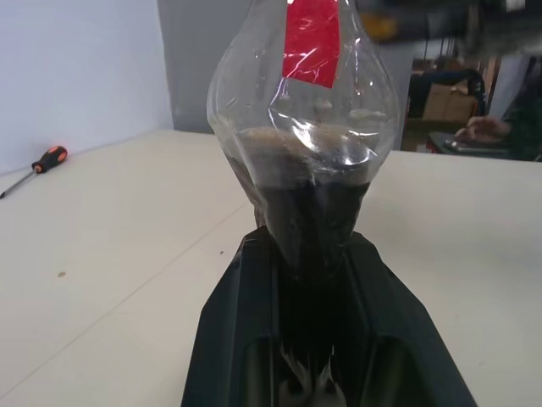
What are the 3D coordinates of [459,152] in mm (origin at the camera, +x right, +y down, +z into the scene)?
(526, -154, 921)

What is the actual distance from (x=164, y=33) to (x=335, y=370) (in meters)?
0.839

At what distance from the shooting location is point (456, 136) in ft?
3.329

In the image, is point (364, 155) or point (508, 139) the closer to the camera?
point (364, 155)

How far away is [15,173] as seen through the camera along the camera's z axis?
0.512 meters

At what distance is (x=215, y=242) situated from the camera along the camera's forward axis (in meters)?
0.315

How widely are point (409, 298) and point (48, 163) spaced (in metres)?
0.599

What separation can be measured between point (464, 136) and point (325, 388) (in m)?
1.132

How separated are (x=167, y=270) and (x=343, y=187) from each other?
242 millimetres

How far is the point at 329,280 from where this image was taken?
0.220ft

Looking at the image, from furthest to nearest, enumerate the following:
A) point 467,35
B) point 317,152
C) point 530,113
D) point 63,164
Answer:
point 530,113 → point 63,164 → point 467,35 → point 317,152

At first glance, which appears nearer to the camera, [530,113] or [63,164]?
[63,164]

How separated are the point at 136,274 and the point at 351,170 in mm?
250

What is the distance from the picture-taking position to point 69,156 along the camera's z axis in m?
0.594

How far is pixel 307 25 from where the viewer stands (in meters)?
0.068

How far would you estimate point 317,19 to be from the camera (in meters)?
0.067

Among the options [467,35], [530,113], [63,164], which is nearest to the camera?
[467,35]

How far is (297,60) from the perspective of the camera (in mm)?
67

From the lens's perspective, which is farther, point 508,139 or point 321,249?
point 508,139

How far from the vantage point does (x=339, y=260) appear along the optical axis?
67mm

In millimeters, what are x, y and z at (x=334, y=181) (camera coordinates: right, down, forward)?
(12, -5, 62)

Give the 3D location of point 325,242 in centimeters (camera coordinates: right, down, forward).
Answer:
(1.1, 0.7, 6.4)

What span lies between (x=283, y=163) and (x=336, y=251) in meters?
0.020
